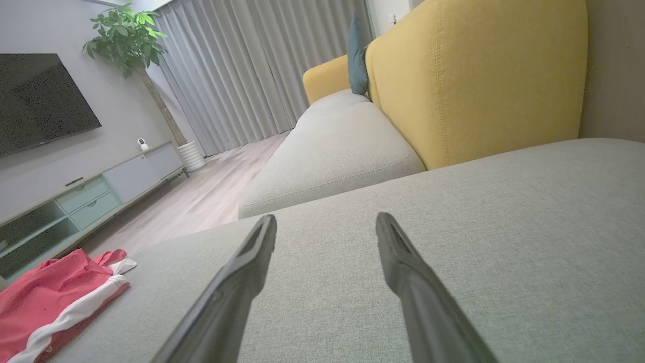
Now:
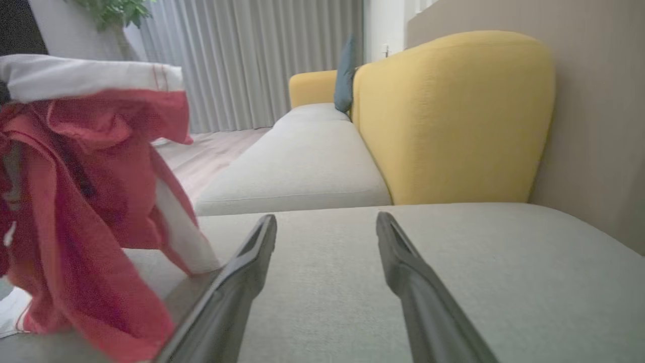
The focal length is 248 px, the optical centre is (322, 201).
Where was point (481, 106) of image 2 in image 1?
[503, 44]
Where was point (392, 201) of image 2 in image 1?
[425, 168]
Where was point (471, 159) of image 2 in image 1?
[503, 104]
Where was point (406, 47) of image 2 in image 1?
[412, 8]
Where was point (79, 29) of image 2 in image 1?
[109, 80]
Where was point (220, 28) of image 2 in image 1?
[229, 45]
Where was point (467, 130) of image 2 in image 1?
[493, 73]
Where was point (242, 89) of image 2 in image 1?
[260, 98]
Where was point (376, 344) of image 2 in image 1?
hidden
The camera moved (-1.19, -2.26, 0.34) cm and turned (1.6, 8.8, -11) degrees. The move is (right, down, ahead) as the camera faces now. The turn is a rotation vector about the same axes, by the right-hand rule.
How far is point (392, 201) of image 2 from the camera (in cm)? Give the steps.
Match in image 1: (425, 168)
Lens distortion: small
Corrected for the turn = (425, 168) rotated by (-1.6, -8.8, 11) degrees = (386, 192)
Disparity in y = 192 - 201 = -9 px, too small to triangulate
Depth by eye ≈ 69.8 cm
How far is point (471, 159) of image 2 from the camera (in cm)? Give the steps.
Match in image 1: (503, 104)
Lens distortion: small
Corrected for the turn = (503, 104) rotated by (-1.6, -8.8, 11) degrees = (462, 150)
Disparity in x = 462 - 471 = -9 px, too small to triangulate
Depth by eye ≈ 53.5 cm
